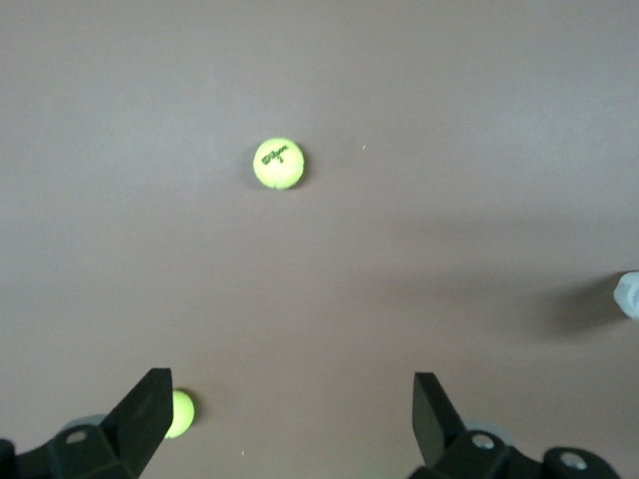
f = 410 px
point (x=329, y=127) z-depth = 59.2 centimetres
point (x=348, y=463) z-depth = 67.2 centimetres
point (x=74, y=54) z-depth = 58.7 centimetres
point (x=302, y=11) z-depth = 56.9 centimetres
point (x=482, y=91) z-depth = 57.7 centimetres
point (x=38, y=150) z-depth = 61.0 centimetres
